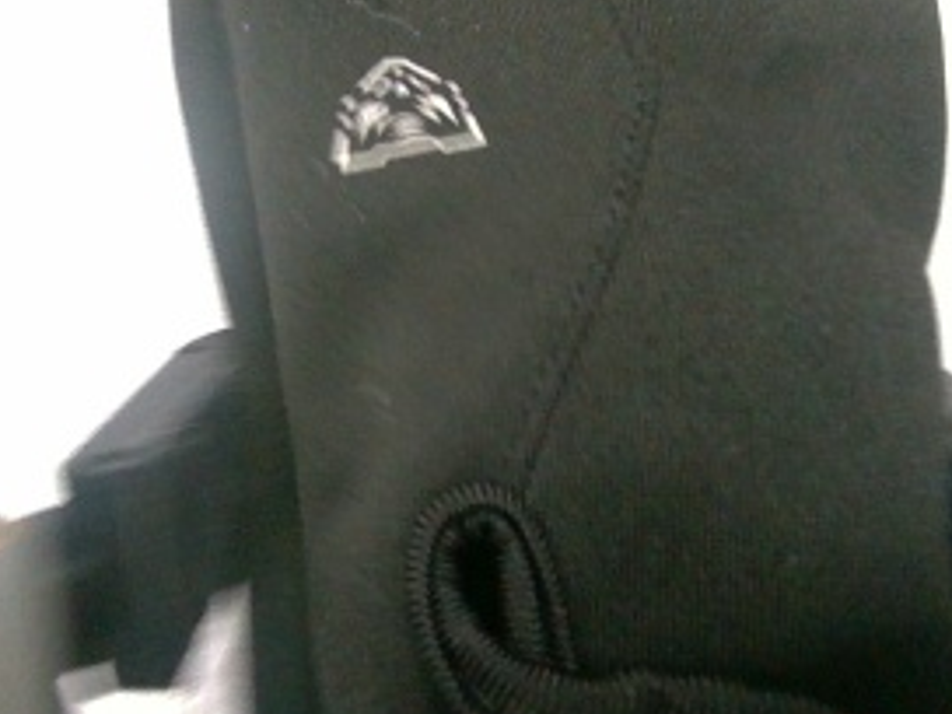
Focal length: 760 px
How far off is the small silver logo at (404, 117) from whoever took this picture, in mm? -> About 82 mm.
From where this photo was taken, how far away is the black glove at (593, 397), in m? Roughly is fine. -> 0.07 m, roughly.
